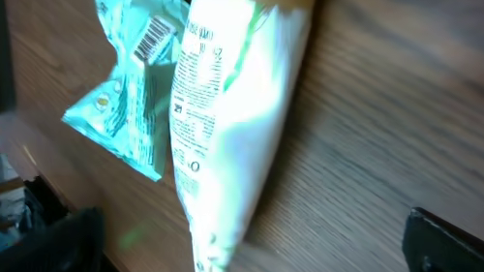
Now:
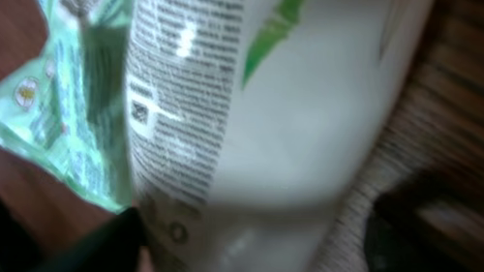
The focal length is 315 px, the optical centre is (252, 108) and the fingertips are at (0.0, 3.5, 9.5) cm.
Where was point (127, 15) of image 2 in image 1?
[168, 59]
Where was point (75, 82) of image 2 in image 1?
[137, 95]
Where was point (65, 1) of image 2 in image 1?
[136, 53]
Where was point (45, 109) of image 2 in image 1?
[115, 111]
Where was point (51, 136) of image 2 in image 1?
[117, 128]
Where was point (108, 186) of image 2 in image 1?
[151, 159]
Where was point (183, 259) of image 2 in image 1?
[196, 180]
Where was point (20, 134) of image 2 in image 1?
[96, 127]
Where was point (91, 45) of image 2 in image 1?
[148, 75]
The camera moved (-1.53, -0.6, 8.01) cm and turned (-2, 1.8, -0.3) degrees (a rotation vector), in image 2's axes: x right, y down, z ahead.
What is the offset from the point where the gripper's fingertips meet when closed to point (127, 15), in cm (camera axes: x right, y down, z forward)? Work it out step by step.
Same point in image 1: (168, 59)
Lens distortion: small
With the camera's turn undone = (168, 59) rotated by (2, -1.8, 0.3) degrees = (157, 47)
Shift in y = 47 - 15 = 32 px
Pixels from centre = 47 - 108 = -61 px
Depth = (focal length · move down - pixels from centre · move ahead) / shift = (315 · (-0.6) - (-61) · 8.01) / 32 = (-189 - (-488.61)) / 32 = 299.61 / 32 = 9.4 cm
Right of the camera = (x - centre x) · depth / focal length = (127 - 252) · 9.4 / 315 = -3.7 cm
Down from the camera = (y - centre y) · depth / focal length = (15 - 108) · 9.4 / 315 = -2.8 cm
Offset = (right, down, depth) - fingertips = (-3.7, -2.8, 9.4) - (0.0, 3.5, 9.5) = (-3.7, -6.3, -0.1) cm
Is that point where the fingertips would close? no
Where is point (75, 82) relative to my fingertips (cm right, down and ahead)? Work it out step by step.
Same point in image 1: (137, 95)
Lens distortion: small
With the camera's turn undone = (137, 95) rotated by (2, -1.8, 0.3) degrees = (125, 83)
Shift in x = 125 - 75 = 50 px
Pixels from centre = 125 - 252 = -127 px
Depth = (focal length · move right - pixels from centre · move ahead) / shift = (315 · (-1.53) - (-127) · 8.01) / 50 = (-481.95 - (-1017.27)) / 50 = 535.32 / 50 = 10.7 cm
Right of the camera = (x - centre x) · depth / focal length = (75 - 252) · 10.7 / 315 = -6.0 cm
Down from the camera = (y - centre y) · depth / focal length = (82 - 108) · 10.7 / 315 = -0.9 cm
Offset = (right, down, depth) - fingertips = (-6.0, -0.9, 10.7) - (0.0, 3.5, 9.5) = (-6.0, -4.4, 1.2) cm
Is that point where the fingertips would close? no
